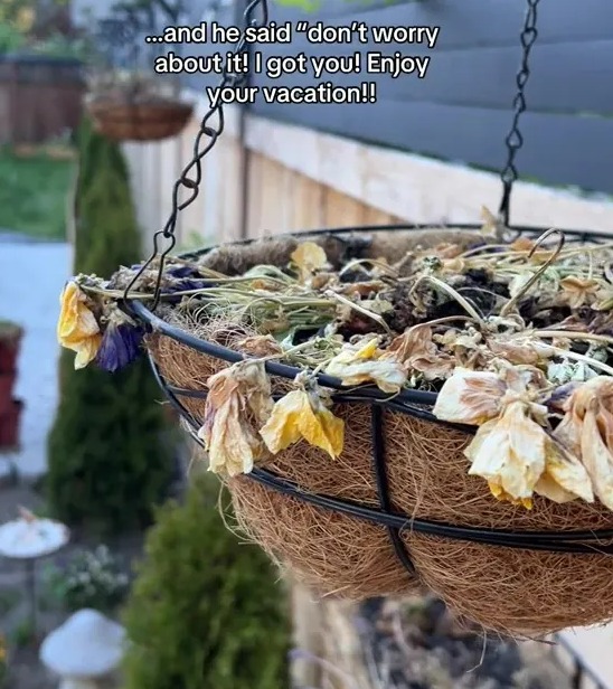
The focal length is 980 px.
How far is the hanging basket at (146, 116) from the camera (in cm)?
279.9
